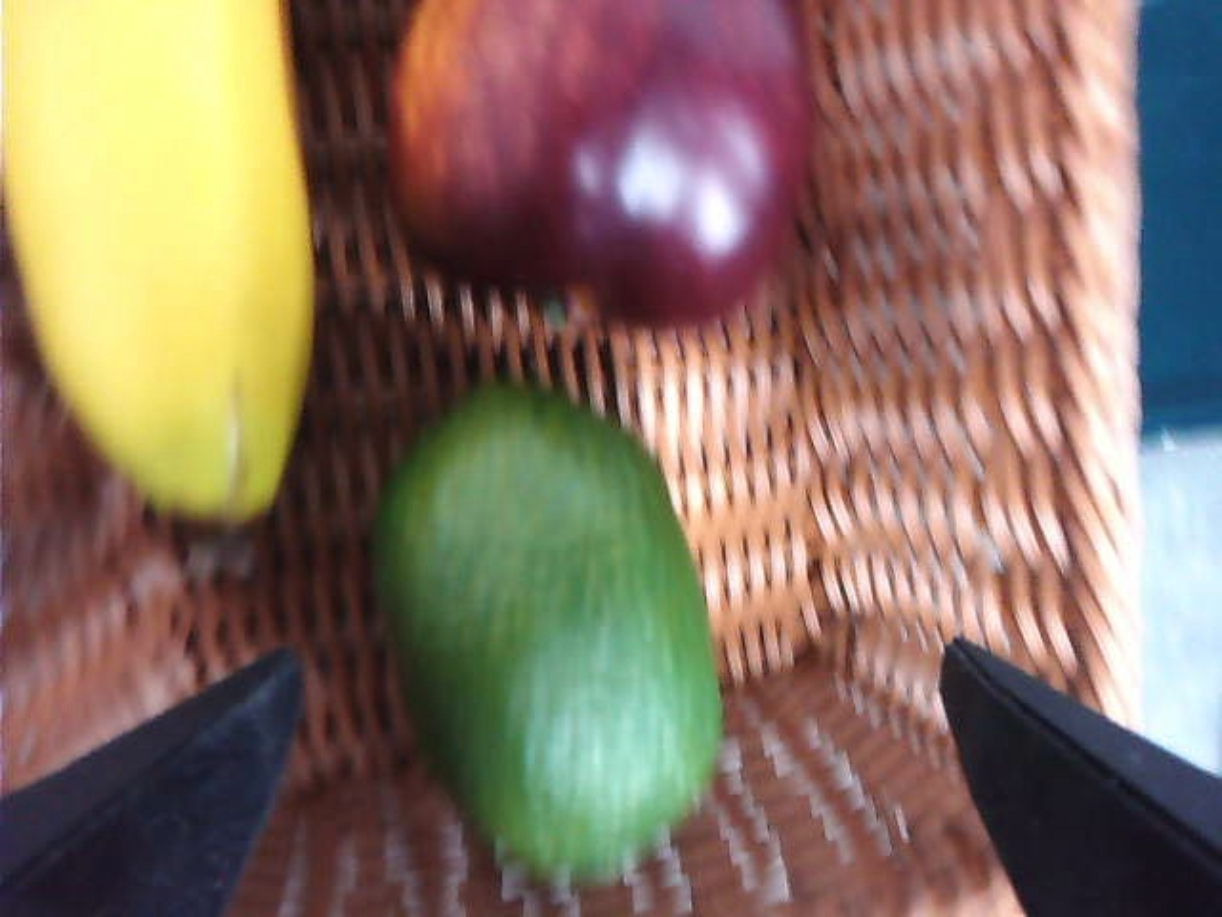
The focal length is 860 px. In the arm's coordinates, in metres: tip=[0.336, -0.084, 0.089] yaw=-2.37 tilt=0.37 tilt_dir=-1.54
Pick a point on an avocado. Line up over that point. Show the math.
Avocado: at (545, 633)
Where the gripper would land: (626, 661)
Offset right in the picture ~ -0.011 m
Offset up in the picture ~ 0.004 m
Picture right, in the arm's axes = (cos(yaw), sin(yaw)) = (cos(-2.37), sin(-2.37)) = (-0.717, -0.697)
Picture up, in the arm's axes = (-sin(yaw), cos(yaw)) = (0.697, -0.717)
Move = offset right * picture right + offset up * picture up = -0.011 * (-0.717, -0.697) + 0.004 * (0.697, -0.717) = (0.011, 0.005) m
Goal = tip + move = (0.336, -0.084) + (0.011, 0.005) = (0.347, -0.079) m
Distance to move = sqrt(0.011**2 + 0.005**2) = 0.012 m
Lined up to begin with (within 0.02 m)? 0.012 < 0.02, so yes
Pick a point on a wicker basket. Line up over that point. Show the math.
Wicker basket: at (917, 383)
Where the gripper would land: (626, 661)
Offset right in the picture ~ 0.063 m
Offset up in the picture ~ 0.039 m
Picture right, in the arm's axes = (cos(yaw), sin(yaw)) = (cos(-2.37), sin(-2.37)) = (-0.717, -0.697)
Picture up, in the arm's axes = (-sin(yaw), cos(yaw)) = (0.697, -0.717)
Move = offset right * picture right + offset up * picture up = 0.063 * (-0.717, -0.697) + 0.039 * (0.697, -0.717) = (-0.018, -0.072) m
Goal = tip + move = (0.336, -0.084) + (-0.018, -0.072) = (0.318, -0.156) m
Distance to move = sqrt((-0.018)**2 + (-0.072)**2) = 0.074 m
Lined up to begin with (within 0.02 m)? 0.074 >= 0.02, so no
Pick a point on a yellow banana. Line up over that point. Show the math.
Yellow banana: at (161, 247)
Where the gripper would land: (626, 661)
Offset right in the picture ~ -0.060 m
Offset up in the picture ~ 0.059 m
Picture right, in the arm's axes = (cos(yaw), sin(yaw)) = (cos(-2.37), sin(-2.37)) = (-0.717, -0.697)
Picture up, in the arm's axes = (-sin(yaw), cos(yaw)) = (0.697, -0.717)
Move = offset right * picture right + offset up * picture up = -0.060 * (-0.717, -0.697) + 0.059 * (0.697, -0.717) = (0.084, 0.000) m
Goal = tip + move = (0.336, -0.084) + (0.084, 0.000) = (0.420, -0.084) m
Distance to move = sqrt(0.084**2 + 0.000**2) = 0.084 m
Lined up to begin with (within 0.02 m)? 0.084 >= 0.02, so no
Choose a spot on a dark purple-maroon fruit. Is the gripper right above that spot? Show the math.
Dark purple-maroon fruit: at (623, 146)
Where the gripper would land: (626, 661)
Offset right in the picture ~ -0.001 m
Offset up in the picture ~ 0.071 m
Picture right, in the arm's axes = (cos(yaw), sin(yaw)) = (cos(-2.37), sin(-2.37)) = (-0.717, -0.697)
Picture up, in the arm's axes = (-sin(yaw), cos(yaw)) = (0.697, -0.717)
Move = offset right * picture right + offset up * picture up = -0.001 * (-0.717, -0.697) + 0.071 * (0.697, -0.717) = (0.050, -0.050) m
Goal = tip + move = (0.336, -0.084) + (0.050, -0.050) = (0.386, -0.134) m
Distance to move = sqrt(0.050**2 + (-0.050)**2) = 0.071 m
Lined up (within 0.02 m)? 0.071 >= 0.02, so no
